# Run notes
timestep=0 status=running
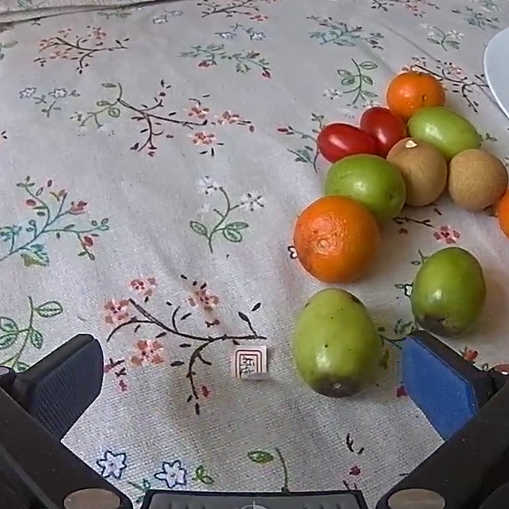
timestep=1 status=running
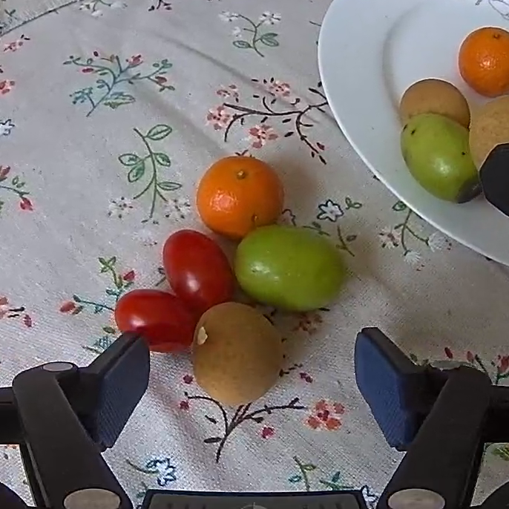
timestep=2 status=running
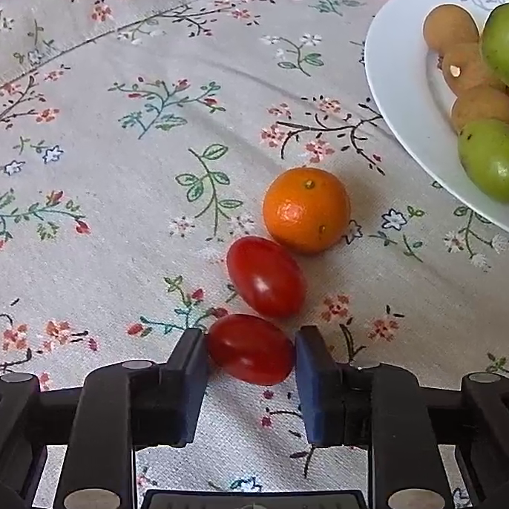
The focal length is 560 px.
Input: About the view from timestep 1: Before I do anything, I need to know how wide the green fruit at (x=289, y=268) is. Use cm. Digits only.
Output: 3.6
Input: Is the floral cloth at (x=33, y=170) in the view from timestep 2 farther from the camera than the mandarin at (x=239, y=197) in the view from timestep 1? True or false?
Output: True
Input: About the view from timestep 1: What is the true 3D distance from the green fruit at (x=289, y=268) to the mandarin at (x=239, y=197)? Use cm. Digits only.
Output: 3.1
